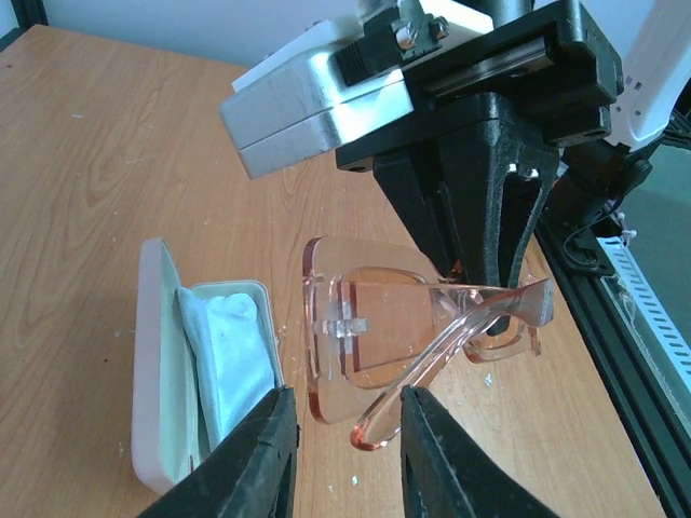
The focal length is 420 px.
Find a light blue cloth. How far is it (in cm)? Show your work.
Position in the image: (221, 324)
Opposite edges: (196, 369), (268, 354)
Apparent span = √((268 − 196)² + (369 − 354)²) = 74 px
Physical span ≈ 5.7 cm
Depth = focal length × physical span ÷ apparent span = 420 × 5.7 ÷ 74 = 32.4 cm
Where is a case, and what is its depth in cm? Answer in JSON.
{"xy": [168, 432], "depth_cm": 23.2}
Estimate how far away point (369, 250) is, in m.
0.114
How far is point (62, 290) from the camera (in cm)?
34.3
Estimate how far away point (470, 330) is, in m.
0.143
